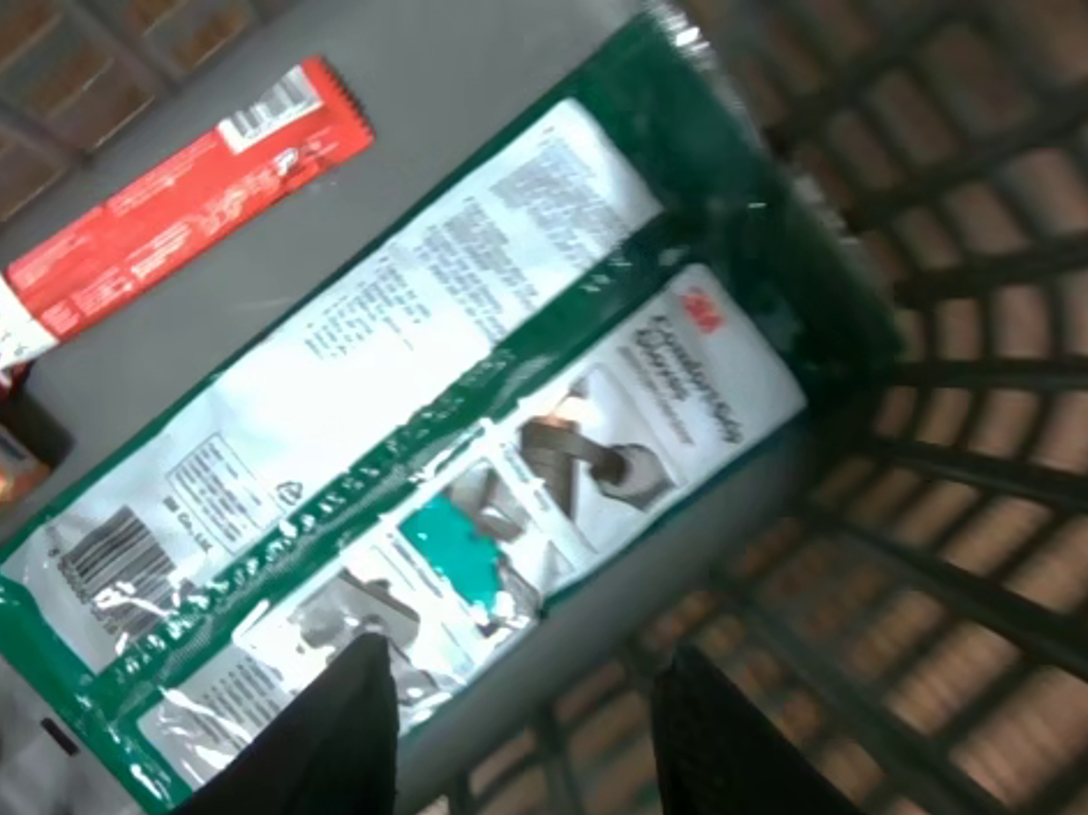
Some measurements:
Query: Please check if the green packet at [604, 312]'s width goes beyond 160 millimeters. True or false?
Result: false
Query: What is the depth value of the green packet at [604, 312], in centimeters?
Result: approximately 23.8 centimeters
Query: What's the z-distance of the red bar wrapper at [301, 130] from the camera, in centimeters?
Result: approximately 24.4 centimeters
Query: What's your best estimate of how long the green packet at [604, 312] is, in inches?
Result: approximately 11.6 inches
